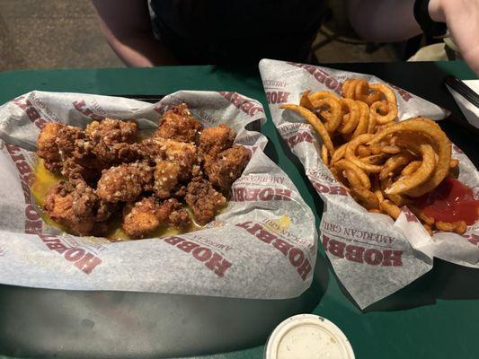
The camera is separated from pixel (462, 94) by 57.9 centimetres.
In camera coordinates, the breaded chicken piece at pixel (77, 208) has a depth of 45.5 centimetres.
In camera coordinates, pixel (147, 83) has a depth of 58.0 centimetres.
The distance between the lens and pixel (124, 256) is 41.4 centimetres.
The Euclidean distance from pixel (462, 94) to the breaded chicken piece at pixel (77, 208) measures 37.7 centimetres.
